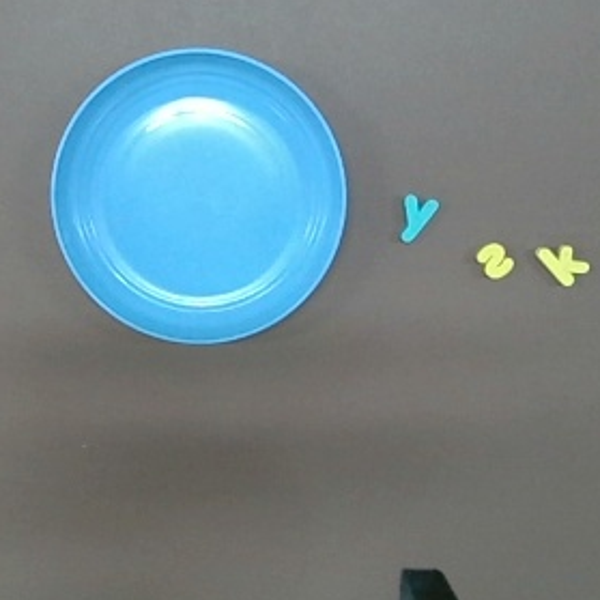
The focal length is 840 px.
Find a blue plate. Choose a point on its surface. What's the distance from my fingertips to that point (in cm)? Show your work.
Where the fingertips would meet: pixel (156, 588), depth ≈ 16.4 cm
Blue plate: pixel (198, 177), depth ≈ 57.1 cm
Ahead = object depth - fingertip depth = 57.1 - 16.4 = 40.7 cm
Right of the fingertips ≈ 0.3 cm
Down from the fingertips ≈ -12.8 cm
Distance = √(ahead² + right² + down²) = √(40.7² + 0.3² + (-12.8)²) = 42.7 cm
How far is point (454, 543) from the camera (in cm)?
61.4
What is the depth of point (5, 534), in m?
0.626
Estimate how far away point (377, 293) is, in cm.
58.7
